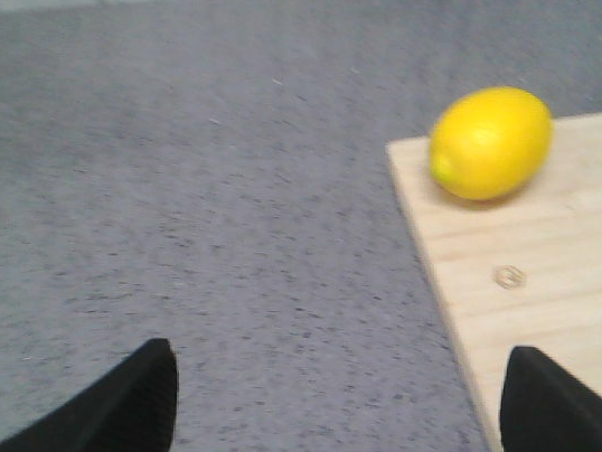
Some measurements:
**What's the distance from my viewpoint to the lemon at column 489, row 146?
Options: 316 millimeters | 538 millimeters | 914 millimeters | 186 millimeters**
316 millimeters

**How far vertically does the lemon at column 489, row 146 sit from the gripper's forward line, in the gripper's own frame (millimeters)?**
up 3 millimeters

**Checking alignment with the lemon at column 489, row 146: does the arm go left or right?
Options: left | right**
right

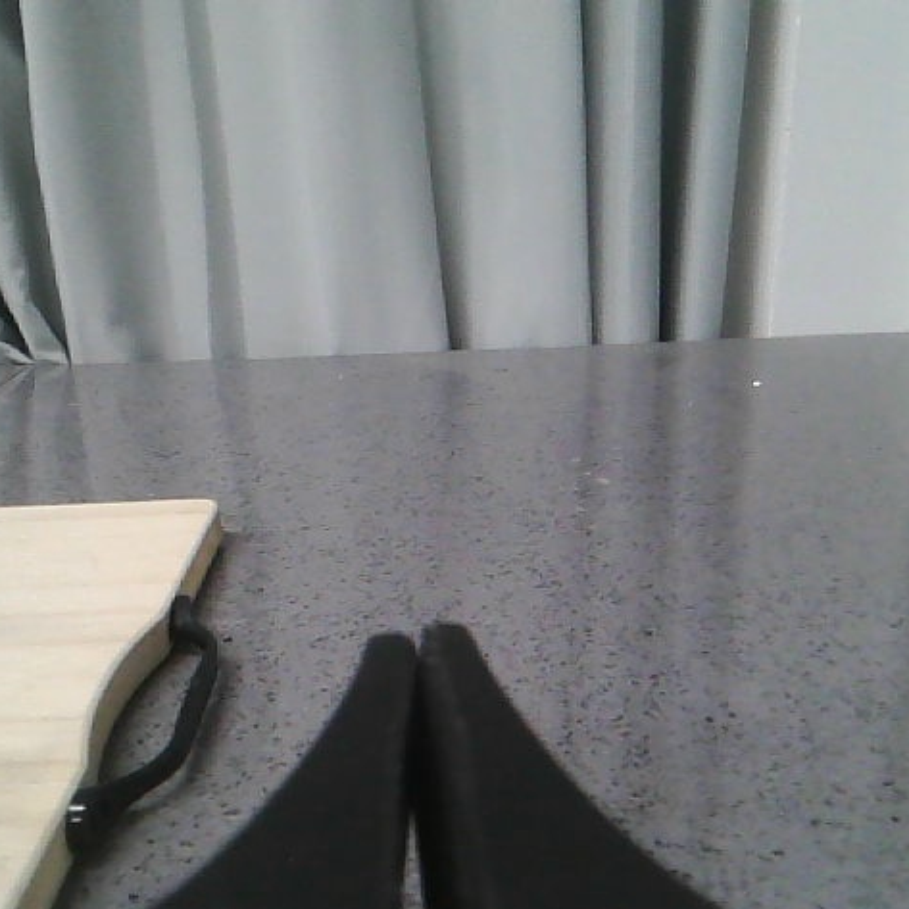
**What's the distance from my viewpoint to the black strap handle at column 98, row 806?
Options: 236 millimeters | 375 millimeters**
236 millimeters

**How far vertically does the black strap handle at column 98, row 806 sit from the gripper's forward line, in the gripper's own frame?
Options: up 97 millimeters | down 97 millimeters**
down 97 millimeters

**Checking alignment with the black strap handle at column 98, row 806: does the arm go left or right?
Options: left | right**
left

